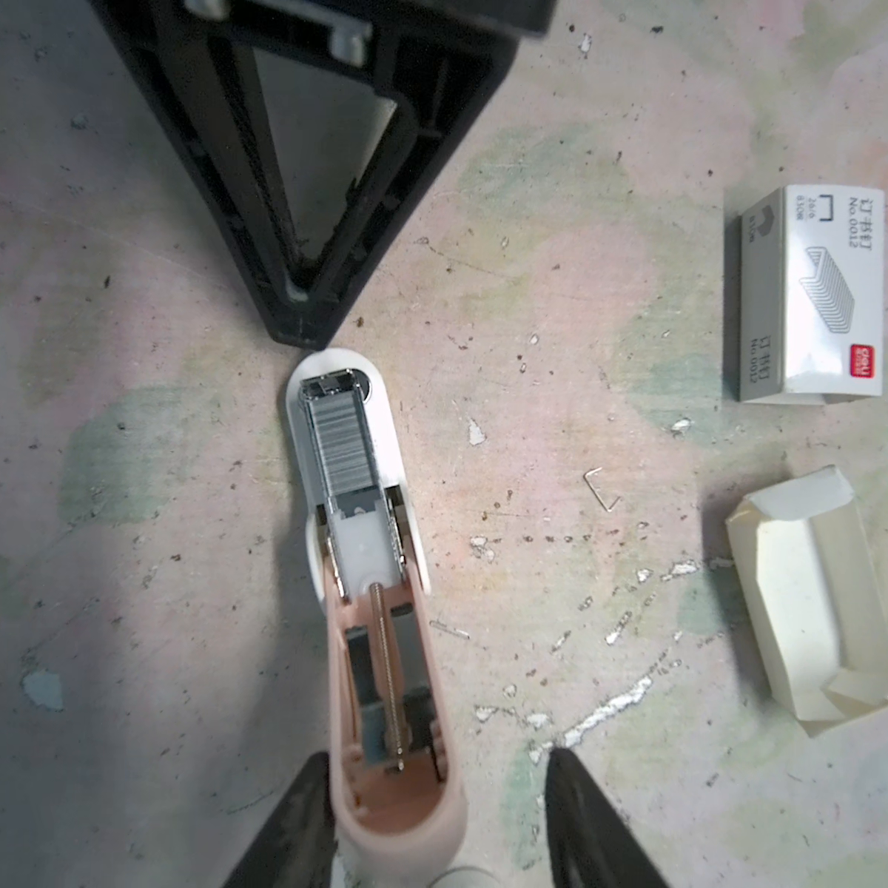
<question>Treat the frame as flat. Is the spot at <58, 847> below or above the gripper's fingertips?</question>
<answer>The spot at <58, 847> appears below the gripper's fingertips in the frame.</answer>
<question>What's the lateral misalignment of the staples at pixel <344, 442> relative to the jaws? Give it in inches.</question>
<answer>My estimate is 0.9 in left.</answer>
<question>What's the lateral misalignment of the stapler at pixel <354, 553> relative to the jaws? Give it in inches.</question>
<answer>My estimate is 0.8 in left.</answer>
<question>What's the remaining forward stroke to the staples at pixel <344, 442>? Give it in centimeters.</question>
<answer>Around 5.9 cm to go.</answer>
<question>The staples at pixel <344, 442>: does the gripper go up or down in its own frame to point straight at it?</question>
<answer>It's up.</answer>
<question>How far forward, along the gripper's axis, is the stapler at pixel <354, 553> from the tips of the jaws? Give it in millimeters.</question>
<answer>Estimated 43 mm.</answer>
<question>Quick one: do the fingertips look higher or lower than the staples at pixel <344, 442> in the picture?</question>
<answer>The fingertips are lower in the picture.</answer>
